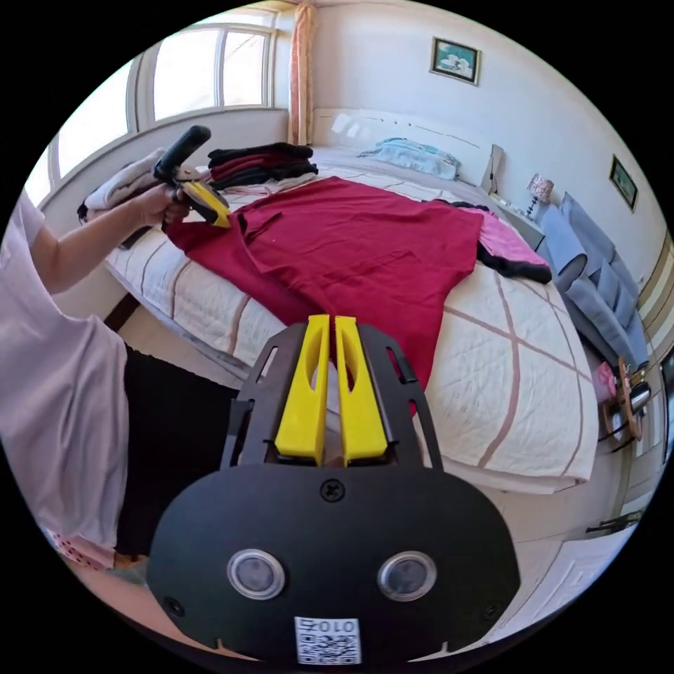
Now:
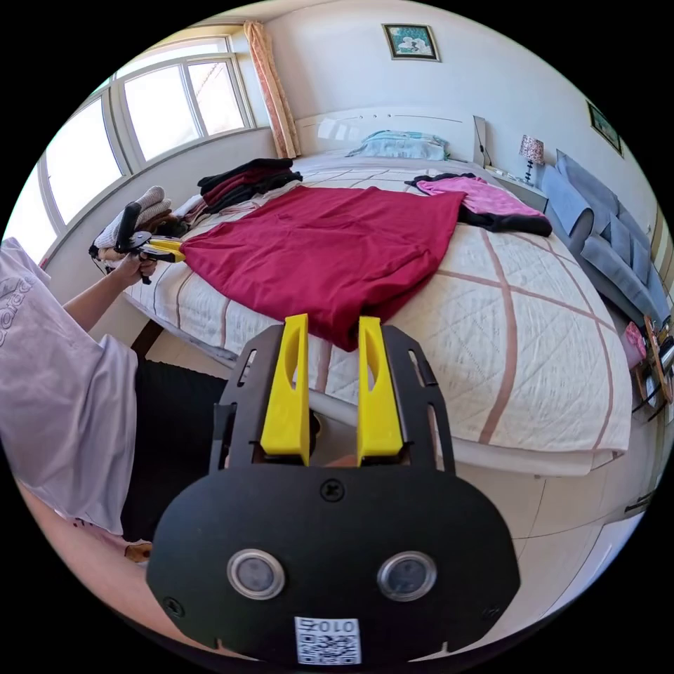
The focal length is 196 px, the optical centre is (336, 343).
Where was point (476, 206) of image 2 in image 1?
[492, 247]
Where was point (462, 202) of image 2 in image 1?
[479, 239]
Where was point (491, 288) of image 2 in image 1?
[503, 339]
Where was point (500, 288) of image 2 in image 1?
[510, 339]
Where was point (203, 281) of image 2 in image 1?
[213, 272]
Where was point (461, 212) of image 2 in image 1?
[479, 250]
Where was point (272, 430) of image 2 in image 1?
moved
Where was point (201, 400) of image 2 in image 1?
[204, 411]
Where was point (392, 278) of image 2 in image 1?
moved
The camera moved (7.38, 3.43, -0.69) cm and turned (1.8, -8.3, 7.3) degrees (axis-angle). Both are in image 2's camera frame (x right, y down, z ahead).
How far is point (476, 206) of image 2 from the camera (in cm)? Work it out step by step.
In image 1: (492, 247)
Lens distortion: too large to triangulate
Depth ≈ 28.0 cm
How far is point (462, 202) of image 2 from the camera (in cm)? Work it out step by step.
In image 1: (479, 239)
Lens distortion: too large to triangulate
Depth ≈ 30.1 cm
